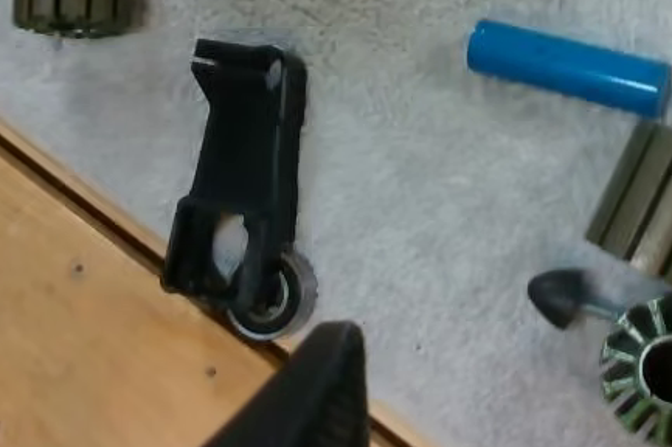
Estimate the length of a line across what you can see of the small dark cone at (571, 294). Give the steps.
Actual size ≈ 1.5 cm
Endpoints: (565, 269), (577, 317)
Apparent size = sqrt((577 - 565)^2 + (317 - 269)^2) = 49 px
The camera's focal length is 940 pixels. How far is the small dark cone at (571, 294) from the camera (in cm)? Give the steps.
Distance = focal length * actual size / apparent size = 940 * 1.5 / 49 = 28.8 cm
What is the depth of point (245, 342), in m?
0.34
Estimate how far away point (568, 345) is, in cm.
30.0
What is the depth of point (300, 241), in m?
0.34
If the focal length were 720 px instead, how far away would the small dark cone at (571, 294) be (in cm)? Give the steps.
Distance = focal length * actual size / apparent size = 720 * 1.5 / 49 = 22.0 cm
